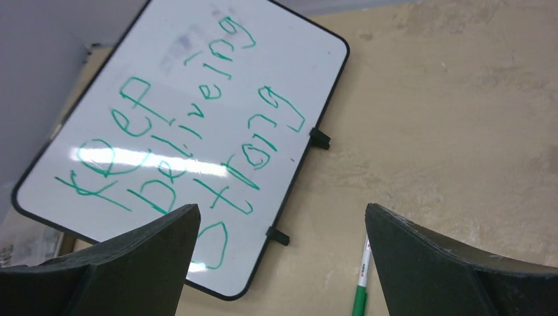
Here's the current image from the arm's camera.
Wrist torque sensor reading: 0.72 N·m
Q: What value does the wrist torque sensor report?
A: The wrist torque sensor reports 0.72 N·m.
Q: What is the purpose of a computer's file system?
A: A file system organises how data is stored, named and retrieved on a storage device.
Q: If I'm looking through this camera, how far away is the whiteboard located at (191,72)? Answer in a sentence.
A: In camera coordinates, the whiteboard located at (191,72) has a depth of 15.5 inches.
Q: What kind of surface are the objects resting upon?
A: A light brown, wood-like surface.
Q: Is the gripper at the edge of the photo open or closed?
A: Open.
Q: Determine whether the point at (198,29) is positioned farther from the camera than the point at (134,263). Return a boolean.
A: true
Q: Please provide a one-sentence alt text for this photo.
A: A whiteboard with green handwriting lies near a green and white marker, viewed between two dark gripper fingers.
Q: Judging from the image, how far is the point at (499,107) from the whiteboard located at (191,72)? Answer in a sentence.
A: distance from the point at (499,107) to the whiteboard located at (191,72) is roughly 16.6 inches
